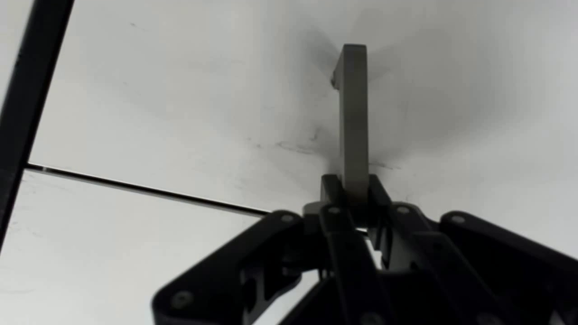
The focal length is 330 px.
Input: Of the two, the handle at pixel <356, 113> and point <491, 160>, which is closest to the camera? Tell me briefly.
Output: The handle at pixel <356, 113>.
Input: Is it more than 7 centimetres from the camera to point <370, 238>? Return a boolean.
Output: True
Input: What distance separates point <118, 258> from the camera? I need it in cm. Tell me briefly.
Output: 18.0 centimetres.
Input: Between the handle at pixel <356, 113> and point <442, 174>, what's the distance? I need it in cm. Tell me briefly.
Output: About 7.0 centimetres apart.
Input: How far is point <67, 77> from me, looking through this camera? I need it in cm. Tell me briefly.
Output: Somewhere near 19.1 centimetres.
Input: Where along the depth axis is point <442, 174>, counting from the camera? I need it in cm. Answer in a sentence.
Output: The camera is 18.7 centimetres from point <442, 174>.
Input: How far does the camera sit from point <188, 36>? I need it in cm. Tell me briefly.
Output: Approximately 19.4 centimetres.
Input: Where along the depth axis is point <50, 236>, counting from the camera? I need it in cm. Answer in a sentence.
Output: It's 18.1 centimetres away.
